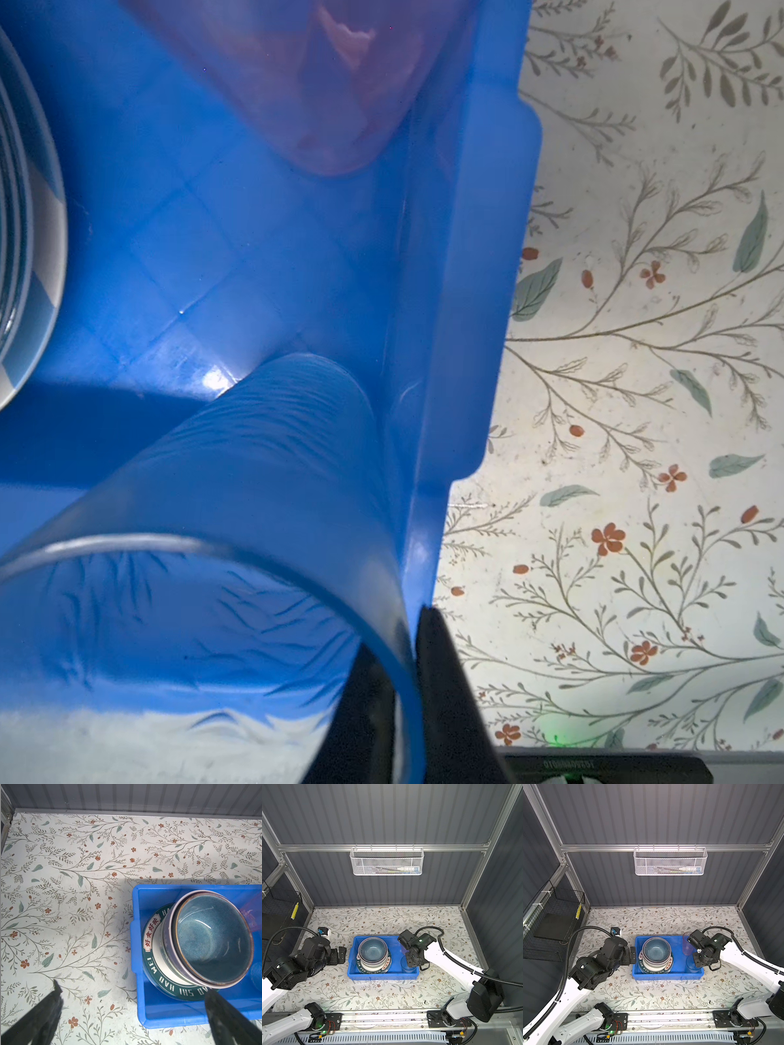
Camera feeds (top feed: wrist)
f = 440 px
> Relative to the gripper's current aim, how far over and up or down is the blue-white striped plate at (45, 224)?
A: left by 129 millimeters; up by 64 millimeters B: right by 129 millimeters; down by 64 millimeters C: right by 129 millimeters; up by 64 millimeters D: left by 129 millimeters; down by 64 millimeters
A
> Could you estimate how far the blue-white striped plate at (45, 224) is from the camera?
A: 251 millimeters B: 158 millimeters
B
